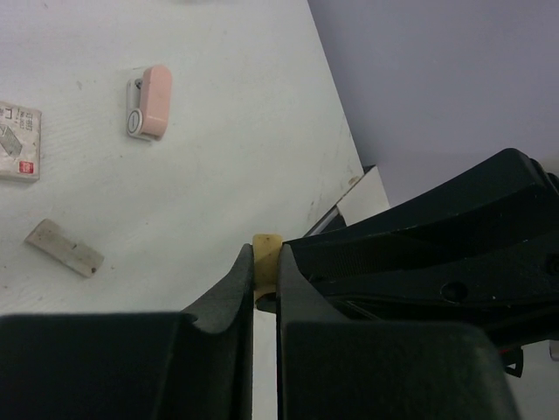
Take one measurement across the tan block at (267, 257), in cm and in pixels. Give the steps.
Real span ≈ 2.5 cm
Opposite edges: (267, 234), (267, 295)
Apparent span = 295 − 234 = 61 px
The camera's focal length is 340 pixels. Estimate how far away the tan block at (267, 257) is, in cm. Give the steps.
Distance = focal length × real span ÷ apparent span = 340 × 2.5 ÷ 61 = 13.9 cm
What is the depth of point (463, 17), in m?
0.54
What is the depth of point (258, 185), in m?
0.45
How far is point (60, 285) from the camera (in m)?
0.26
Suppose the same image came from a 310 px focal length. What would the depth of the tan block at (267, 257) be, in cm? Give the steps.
Distance = focal length × real span ÷ apparent span = 310 × 2.5 ÷ 61 = 12.7 cm
